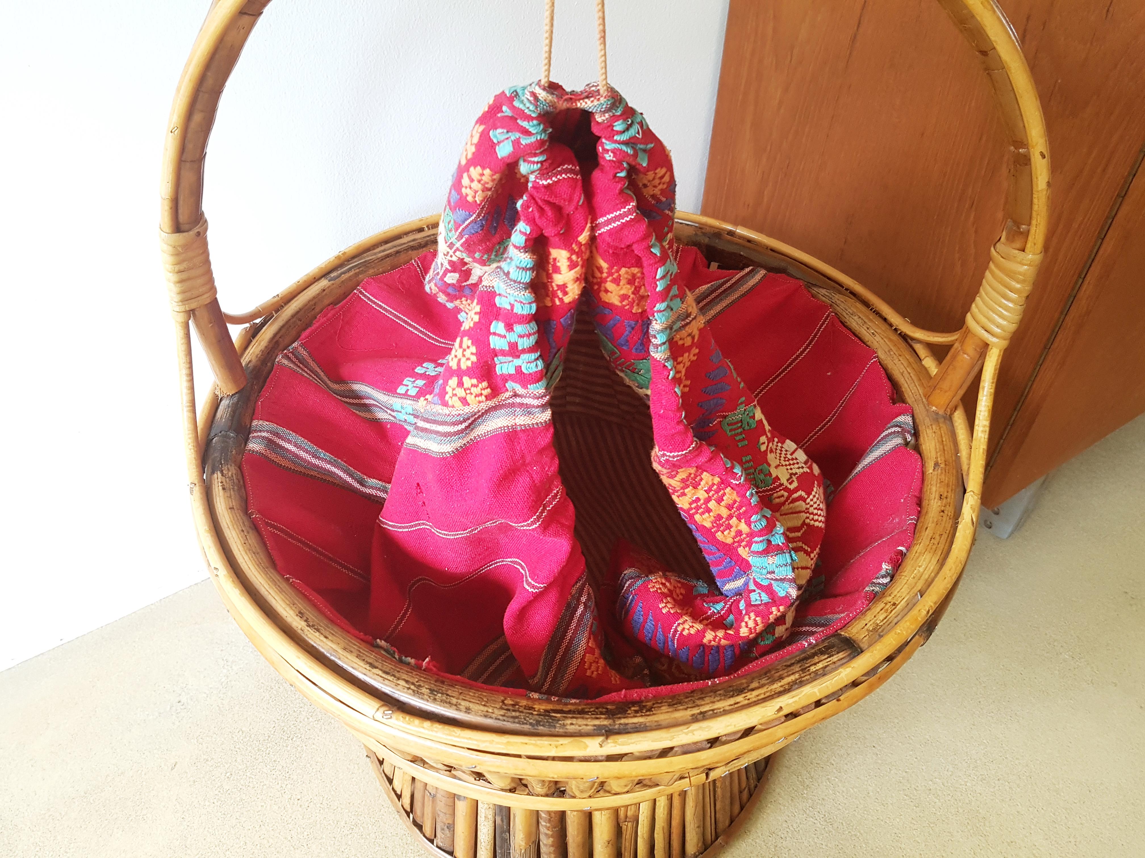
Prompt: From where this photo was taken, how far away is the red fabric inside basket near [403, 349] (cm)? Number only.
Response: 61.6

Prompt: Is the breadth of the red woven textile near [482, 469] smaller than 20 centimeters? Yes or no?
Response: no

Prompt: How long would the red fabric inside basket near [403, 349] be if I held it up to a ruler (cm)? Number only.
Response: 37.1

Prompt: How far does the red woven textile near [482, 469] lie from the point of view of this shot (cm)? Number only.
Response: 48.4

